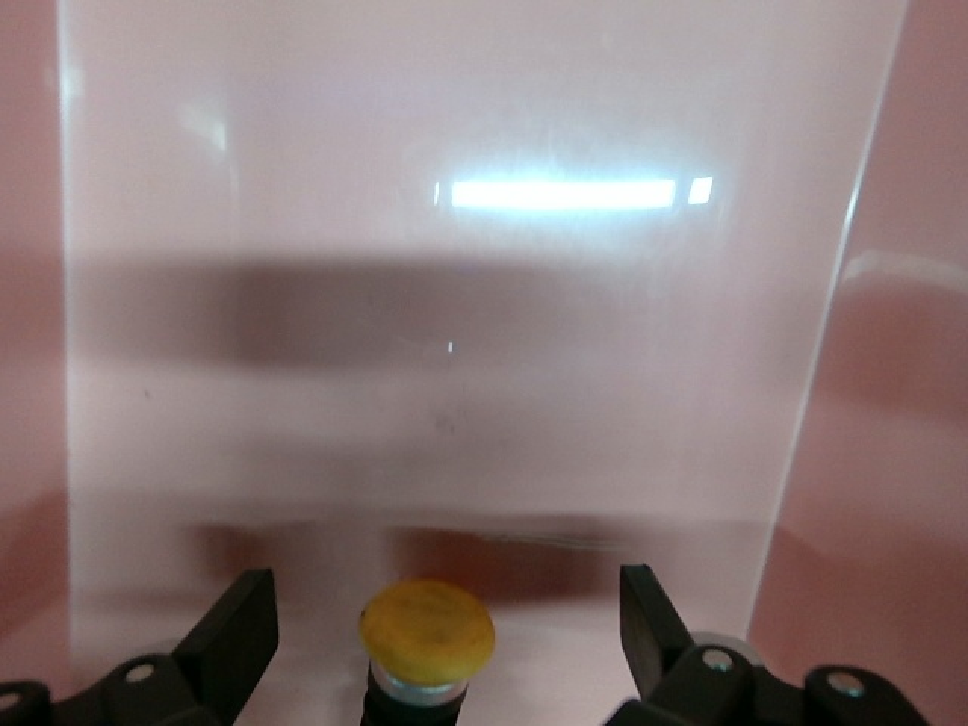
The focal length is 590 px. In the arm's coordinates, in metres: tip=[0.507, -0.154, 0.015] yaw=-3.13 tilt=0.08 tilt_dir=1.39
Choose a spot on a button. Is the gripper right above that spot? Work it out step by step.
Button: pixel (427, 636)
Spot straight below the gripper: (453, 543)
Offset right in the image ≈ -0.006 m
Offset up in the image ≈ -0.014 m
Image right, in the arm's axes = (cos(yaw), sin(yaw)) = (cos(-3.13), sin(-3.13)) = (-1.000, -0.012)
Image up, in the arm's axes = (-sin(yaw), cos(yaw)) = (0.012, -1.000)
Move = offset right * image right + offset up * image up = -0.006 * (-1.000, -0.012) + (-0.014) * (0.012, -1.000) = (0.006, 0.014) m
Target = tip + move = (0.507, -0.154) + (0.006, 0.014) = (0.513, -0.140) m
Distance to move = sqrt(0.006^2 + 0.014^2) = 0.015 m
Lined up (within 0.02 m)? 0.015 < 0.02, so yes
